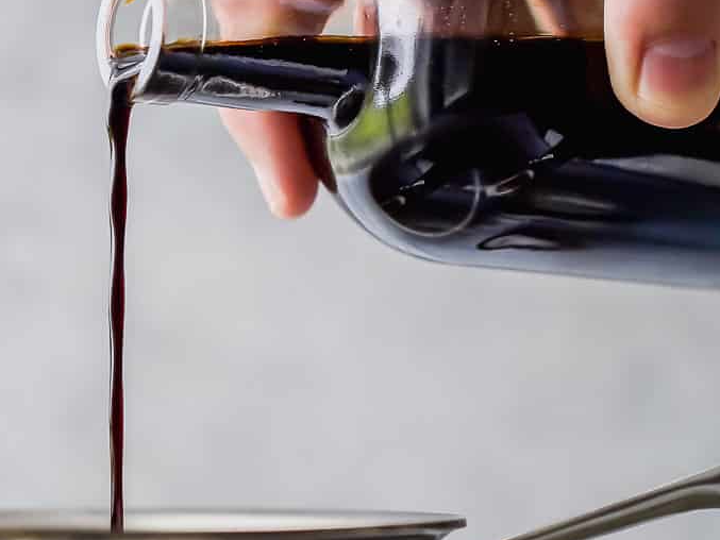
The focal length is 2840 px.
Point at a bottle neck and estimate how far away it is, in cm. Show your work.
Position in the image: (230, 41)
Endpoints: (100, 15), (372, 68)
Span in the image = sqrt((372 - 100)^2 + (68 - 15)^2) = 277 px
Real span ≈ 5.9 cm
Depth = focal length * real span / span in the image = 2840 * 5.9 / 277 = 60.5 cm
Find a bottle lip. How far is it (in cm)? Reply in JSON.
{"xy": [143, 15], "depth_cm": 61.8}
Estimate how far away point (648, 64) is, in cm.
56.6
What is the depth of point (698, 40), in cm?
56.5
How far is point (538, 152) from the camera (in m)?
0.610
